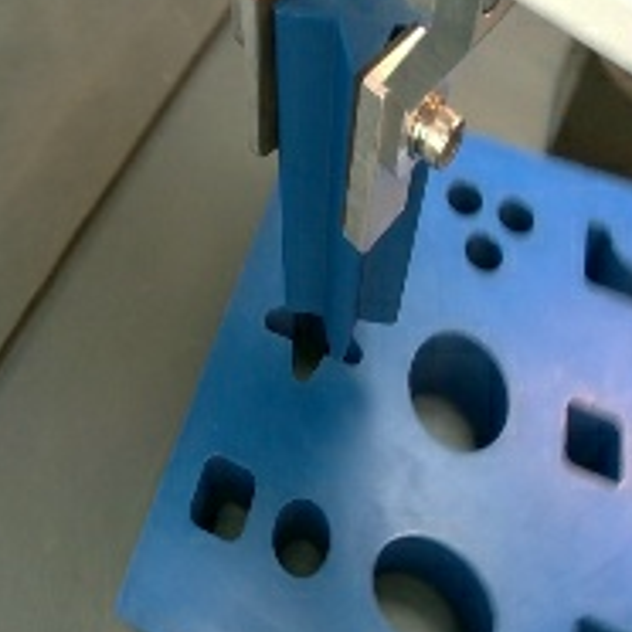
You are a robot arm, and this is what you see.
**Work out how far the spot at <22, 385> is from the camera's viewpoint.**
0.282m, roughly.

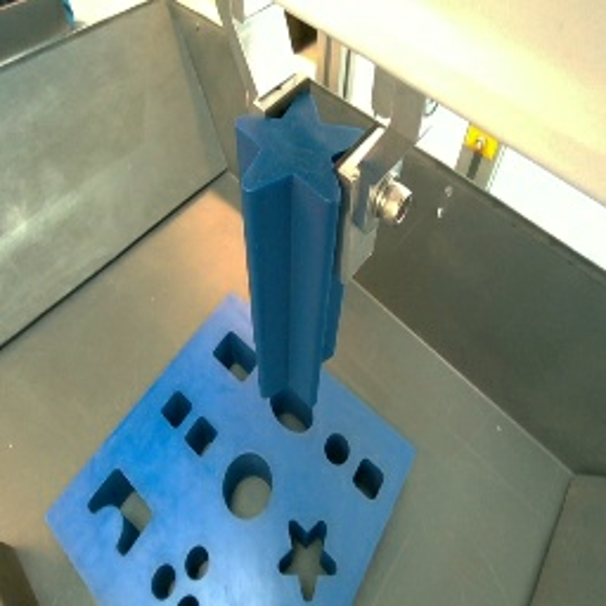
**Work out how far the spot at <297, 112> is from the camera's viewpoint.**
0.127m, roughly.

